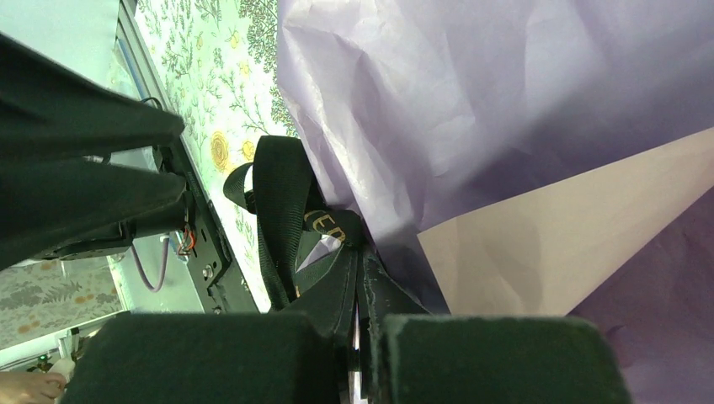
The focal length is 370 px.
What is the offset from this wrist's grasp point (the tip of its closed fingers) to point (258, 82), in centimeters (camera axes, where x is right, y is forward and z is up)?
(-8.2, 14.4, 11.8)

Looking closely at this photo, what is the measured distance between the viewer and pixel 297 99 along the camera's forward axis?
0.324 feet

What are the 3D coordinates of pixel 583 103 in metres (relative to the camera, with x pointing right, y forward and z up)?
(0.059, 0.095, 0.027)

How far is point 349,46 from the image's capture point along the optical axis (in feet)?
0.305

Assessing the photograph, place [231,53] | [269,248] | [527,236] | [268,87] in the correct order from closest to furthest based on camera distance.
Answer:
[527,236] → [269,248] → [268,87] → [231,53]

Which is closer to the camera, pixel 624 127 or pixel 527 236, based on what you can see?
pixel 527 236

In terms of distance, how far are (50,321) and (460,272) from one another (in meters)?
2.240

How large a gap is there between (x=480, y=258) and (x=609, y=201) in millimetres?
26

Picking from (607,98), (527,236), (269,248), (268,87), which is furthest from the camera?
(268,87)

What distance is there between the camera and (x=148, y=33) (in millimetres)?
435

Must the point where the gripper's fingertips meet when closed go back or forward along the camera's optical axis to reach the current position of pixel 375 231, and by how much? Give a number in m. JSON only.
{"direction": "back", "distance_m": 0.041}

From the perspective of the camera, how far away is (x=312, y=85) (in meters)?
0.094

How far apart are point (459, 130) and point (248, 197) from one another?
0.292ft

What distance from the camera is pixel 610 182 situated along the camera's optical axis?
0.219 ft

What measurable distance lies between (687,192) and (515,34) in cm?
5.3

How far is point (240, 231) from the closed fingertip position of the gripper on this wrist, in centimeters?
23.5

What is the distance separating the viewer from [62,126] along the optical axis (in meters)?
0.109

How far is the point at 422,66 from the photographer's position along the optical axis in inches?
3.73

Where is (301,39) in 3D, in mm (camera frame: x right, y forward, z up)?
(-15, 91, 42)

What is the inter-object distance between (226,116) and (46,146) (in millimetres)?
245

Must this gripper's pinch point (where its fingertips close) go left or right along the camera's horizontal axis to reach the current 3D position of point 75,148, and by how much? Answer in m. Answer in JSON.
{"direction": "left", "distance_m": 0.085}

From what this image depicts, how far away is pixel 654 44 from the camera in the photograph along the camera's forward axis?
86 mm

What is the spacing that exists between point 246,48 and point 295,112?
23.2 centimetres

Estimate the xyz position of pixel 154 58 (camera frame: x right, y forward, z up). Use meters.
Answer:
(-0.250, 0.437, 0.179)

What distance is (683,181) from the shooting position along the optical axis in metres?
0.065

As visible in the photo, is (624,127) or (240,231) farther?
(240,231)

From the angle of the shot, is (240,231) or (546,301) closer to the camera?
(546,301)
